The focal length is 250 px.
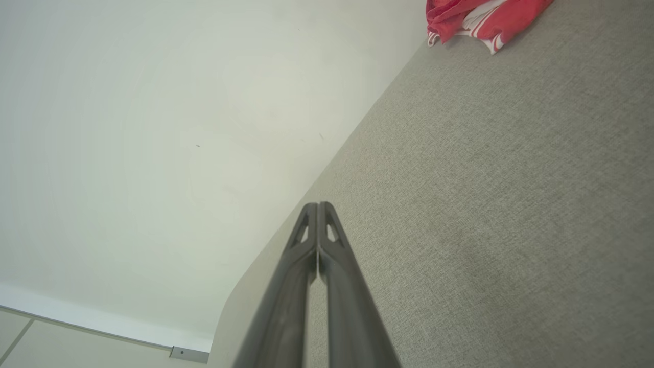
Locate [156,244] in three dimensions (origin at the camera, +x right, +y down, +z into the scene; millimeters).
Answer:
(-543, 131, 781)

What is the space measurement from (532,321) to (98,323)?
4.807 ft

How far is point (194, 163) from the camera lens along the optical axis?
25.14 inches

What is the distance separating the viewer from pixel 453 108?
26.9 centimetres

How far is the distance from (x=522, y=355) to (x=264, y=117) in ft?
1.94

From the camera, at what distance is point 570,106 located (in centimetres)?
16.6

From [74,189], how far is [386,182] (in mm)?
853

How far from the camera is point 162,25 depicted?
0.48m

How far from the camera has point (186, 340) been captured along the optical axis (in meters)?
1.08

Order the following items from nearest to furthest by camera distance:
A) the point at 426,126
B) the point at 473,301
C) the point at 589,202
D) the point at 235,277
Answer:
the point at 589,202, the point at 473,301, the point at 426,126, the point at 235,277

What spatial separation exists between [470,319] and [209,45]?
62.5 cm

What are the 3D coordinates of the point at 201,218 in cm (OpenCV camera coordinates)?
(-37.3, 4.4, 73.0)

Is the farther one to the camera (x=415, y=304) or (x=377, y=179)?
(x=377, y=179)

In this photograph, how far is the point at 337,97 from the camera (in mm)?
568

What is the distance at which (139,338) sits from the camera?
1.07 m

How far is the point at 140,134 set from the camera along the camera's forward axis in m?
0.59

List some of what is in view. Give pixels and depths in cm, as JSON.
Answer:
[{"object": "garment", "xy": [481, 18], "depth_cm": 25.1}]

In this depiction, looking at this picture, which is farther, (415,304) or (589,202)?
(415,304)
